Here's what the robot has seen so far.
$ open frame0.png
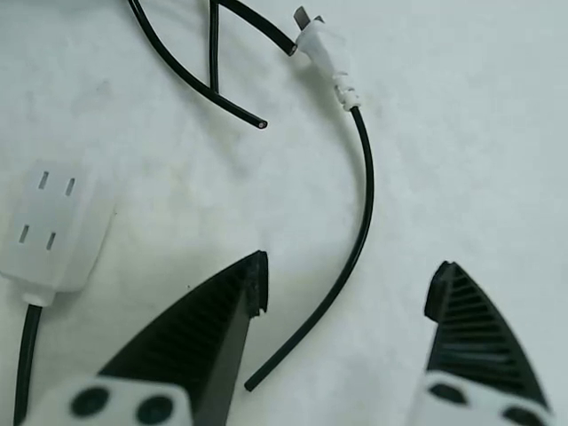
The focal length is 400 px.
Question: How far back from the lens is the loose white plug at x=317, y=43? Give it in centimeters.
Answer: 16.1 centimeters.

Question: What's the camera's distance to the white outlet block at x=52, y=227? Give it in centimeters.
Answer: 15.3 centimeters.

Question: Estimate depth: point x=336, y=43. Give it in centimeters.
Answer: 16.3 centimeters.

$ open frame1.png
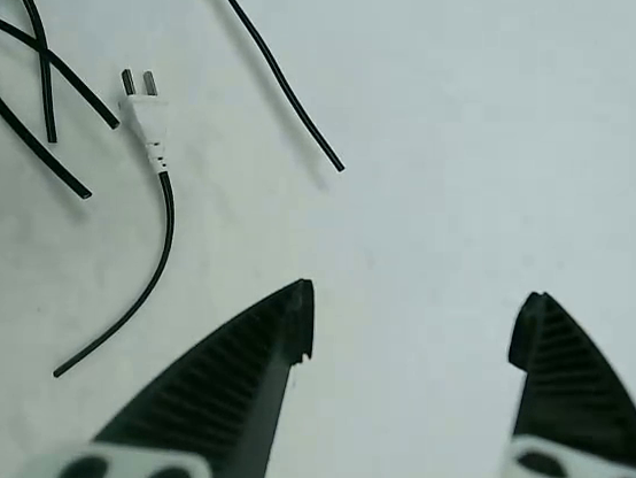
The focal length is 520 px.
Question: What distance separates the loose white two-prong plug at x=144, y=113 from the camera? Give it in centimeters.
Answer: 26.8 centimeters.

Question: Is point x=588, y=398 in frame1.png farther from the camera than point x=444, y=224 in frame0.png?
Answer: No.

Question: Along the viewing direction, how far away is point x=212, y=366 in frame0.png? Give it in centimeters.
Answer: 8.3 centimeters.

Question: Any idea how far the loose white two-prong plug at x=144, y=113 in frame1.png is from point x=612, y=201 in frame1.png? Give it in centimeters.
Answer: 27.7 centimeters.

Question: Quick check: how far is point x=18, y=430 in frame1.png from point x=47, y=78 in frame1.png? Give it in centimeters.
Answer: 18.3 centimeters.

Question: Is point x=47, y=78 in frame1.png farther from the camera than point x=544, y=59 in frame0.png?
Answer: Yes.

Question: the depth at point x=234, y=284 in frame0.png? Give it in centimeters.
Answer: 11.0 centimeters.

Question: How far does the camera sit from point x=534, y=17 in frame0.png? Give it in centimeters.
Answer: 18.6 centimeters.

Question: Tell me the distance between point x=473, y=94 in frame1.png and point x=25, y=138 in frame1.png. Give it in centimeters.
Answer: 24.4 centimeters.

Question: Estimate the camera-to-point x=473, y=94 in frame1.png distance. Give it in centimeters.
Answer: 30.2 centimeters.

